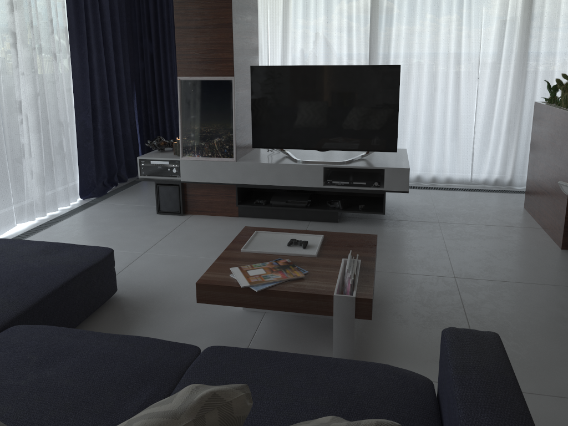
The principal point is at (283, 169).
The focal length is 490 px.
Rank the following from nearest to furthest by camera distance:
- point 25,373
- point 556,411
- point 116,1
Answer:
point 25,373, point 556,411, point 116,1

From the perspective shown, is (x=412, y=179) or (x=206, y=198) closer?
(x=206, y=198)

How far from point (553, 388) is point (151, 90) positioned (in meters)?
4.84

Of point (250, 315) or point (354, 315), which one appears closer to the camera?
point (354, 315)

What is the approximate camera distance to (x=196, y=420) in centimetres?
101

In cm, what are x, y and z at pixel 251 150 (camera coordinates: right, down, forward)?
(-30, -18, 460)

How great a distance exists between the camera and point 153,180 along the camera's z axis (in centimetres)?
430

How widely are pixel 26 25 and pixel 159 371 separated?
3429 millimetres

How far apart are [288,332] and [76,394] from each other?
1.15m

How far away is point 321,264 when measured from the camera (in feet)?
8.01

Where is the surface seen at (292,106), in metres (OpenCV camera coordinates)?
(0.07, -0.52, 4.11)

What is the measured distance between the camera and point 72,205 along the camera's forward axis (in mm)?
4666

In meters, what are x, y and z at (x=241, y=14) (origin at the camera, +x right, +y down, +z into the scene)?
(-0.36, -1.31, 4.14)

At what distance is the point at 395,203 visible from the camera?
4628 millimetres

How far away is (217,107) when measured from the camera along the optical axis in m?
4.08

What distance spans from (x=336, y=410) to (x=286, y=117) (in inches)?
116

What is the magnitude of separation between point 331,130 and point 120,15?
114 inches

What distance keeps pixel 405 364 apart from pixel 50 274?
1.75m

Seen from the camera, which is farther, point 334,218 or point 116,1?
point 116,1

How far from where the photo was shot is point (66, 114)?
14.9ft

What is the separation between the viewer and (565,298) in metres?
2.79

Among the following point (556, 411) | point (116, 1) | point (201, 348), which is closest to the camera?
point (556, 411)

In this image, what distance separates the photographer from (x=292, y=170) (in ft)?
13.2
